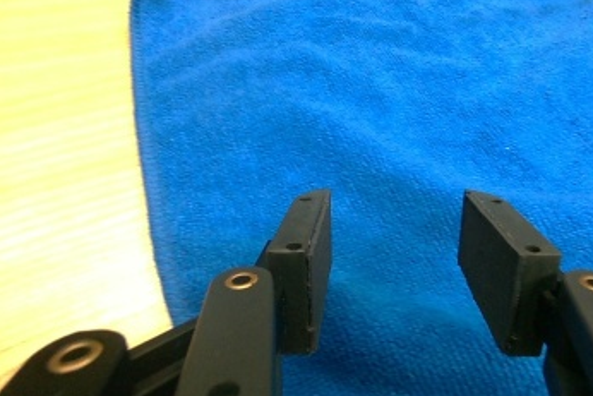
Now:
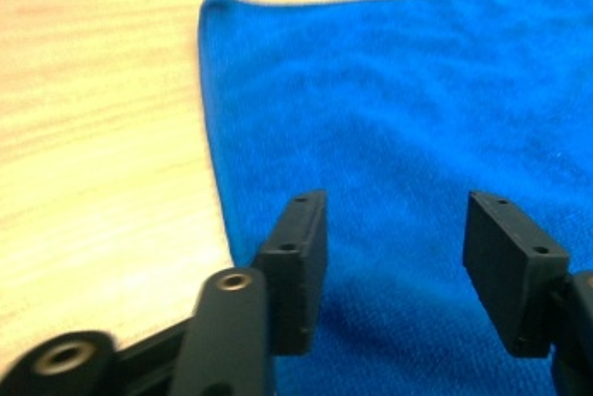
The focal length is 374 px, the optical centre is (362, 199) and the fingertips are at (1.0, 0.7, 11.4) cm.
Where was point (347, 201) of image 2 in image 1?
[286, 199]
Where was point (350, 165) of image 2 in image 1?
[291, 161]
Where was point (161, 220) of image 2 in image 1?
[80, 224]
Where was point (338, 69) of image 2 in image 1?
[282, 58]
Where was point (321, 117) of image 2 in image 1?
[261, 109]
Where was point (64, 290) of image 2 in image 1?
out of view
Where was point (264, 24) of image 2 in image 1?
[205, 8]
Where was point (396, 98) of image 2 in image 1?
[343, 90]
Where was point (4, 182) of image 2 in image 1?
out of view
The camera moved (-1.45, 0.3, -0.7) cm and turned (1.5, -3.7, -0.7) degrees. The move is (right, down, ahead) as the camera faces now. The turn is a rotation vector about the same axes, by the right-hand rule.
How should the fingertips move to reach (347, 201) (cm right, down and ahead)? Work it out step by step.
In image 1: (286, 199)
Lens distortion: small
Corrected for the turn = (286, 199) rotated by (-1.5, 3.7, 0.7) degrees = (311, 208)
Shift in x = 311 − 347 = -36 px
Pixels from centre = 311 − 362 = -51 px
Depth = (focal length × move right − pixels from centre × move ahead) ÷ shift = (374 × (-1.45) − (-51) × (-0.7)) ÷ (-36) = (-542.3 − 35.7) ÷ (-36) = -578 ÷ (-36) = 16.1 cm
Right of the camera = (x − centre x) × depth ÷ focal length = (347 − 362) × 16.1 ÷ 374 = -0.6 cm
Down from the camera = (y − centre y) × depth ÷ focal length = (201 − 199) × 16.1 ÷ 374 = 0.1 cm
From the fingertips = (right, down, depth) − fingertips = (-0.6, 0.1, 16.1) − (1.0, 0.7, 11.4) = (-1.6, -0.6, 4.7) cm
If I closed now, would that point be between the fingertips? no
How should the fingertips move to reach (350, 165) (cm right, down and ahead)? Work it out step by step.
In image 1: (291, 161)
Lens distortion: small
Corrected for the turn = (291, 161) rotated by (-1.5, 3.7, 0.7) degrees = (316, 170)
Shift in x = 316 − 350 = -34 px
Pixels from centre = 316 − 362 = -46 px
Depth = (focal length × move right − pixels from centre × move ahead) ÷ shift = (374 × (-1.45) − (-46) × (-0.7)) ÷ (-34) = (-542.3 − 32.2) ÷ (-34) = -574.5 ÷ (-34) = 16.9 cm
Right of the camera = (x − centre x) × depth ÷ focal length = (350 − 362) × 16.9 ÷ 374 = -0.5 cm
Down from the camera = (y − centre y) × depth ÷ focal length = (165 − 199) × 16.9 ÷ 374 = -1.5 cm
From the fingertips = (right, down, depth) − fingertips = (-0.5, -1.5, 16.9) − (1.0, 0.7, 11.4) = (-1.5, -2.2, 5.5) cm
If I closed now, would that point be between the fingertips? no
